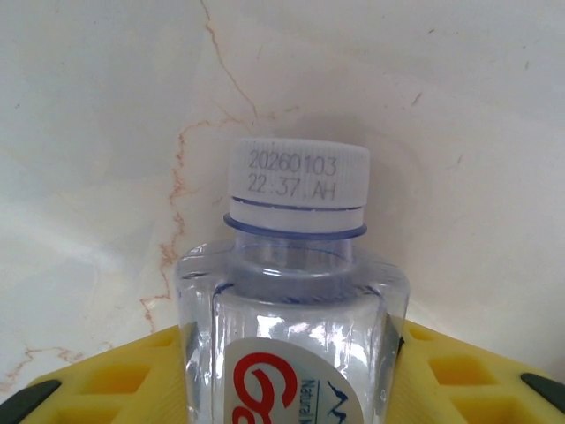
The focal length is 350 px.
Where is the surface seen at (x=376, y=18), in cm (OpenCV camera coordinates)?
(2.7, -5.5, 9.9)

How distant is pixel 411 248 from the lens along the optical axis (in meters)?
0.109

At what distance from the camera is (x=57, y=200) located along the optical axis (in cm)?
11.9

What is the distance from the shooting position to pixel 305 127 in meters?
0.106

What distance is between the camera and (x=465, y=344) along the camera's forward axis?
0.075 metres

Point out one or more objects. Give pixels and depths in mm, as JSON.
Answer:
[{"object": "small bottle", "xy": [291, 336], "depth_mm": 67}]

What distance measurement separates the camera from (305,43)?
0.335ft

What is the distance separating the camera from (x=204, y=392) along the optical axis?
0.076 metres

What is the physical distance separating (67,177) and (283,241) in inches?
3.22

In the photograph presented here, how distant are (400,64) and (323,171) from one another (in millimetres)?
43

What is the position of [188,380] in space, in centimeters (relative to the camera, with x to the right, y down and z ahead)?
(-2.0, 3.6, 7.5)

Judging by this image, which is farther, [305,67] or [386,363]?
[305,67]

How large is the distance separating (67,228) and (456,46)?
137mm

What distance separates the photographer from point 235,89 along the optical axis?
106 mm

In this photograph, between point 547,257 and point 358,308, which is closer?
point 358,308

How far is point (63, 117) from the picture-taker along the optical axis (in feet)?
0.371

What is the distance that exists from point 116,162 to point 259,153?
0.055 meters
